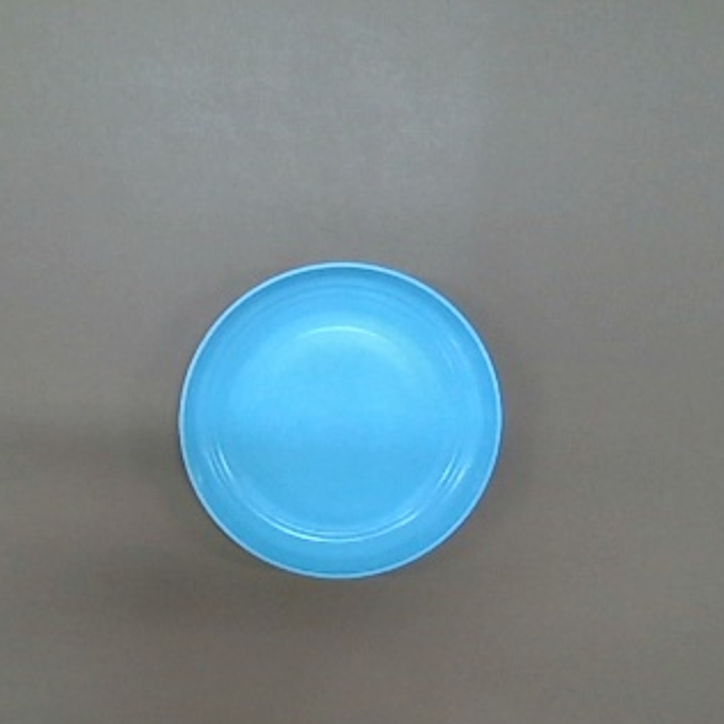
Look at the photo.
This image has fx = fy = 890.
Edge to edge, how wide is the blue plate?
Just about 19.7 cm.
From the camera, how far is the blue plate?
56.0 cm from the camera.
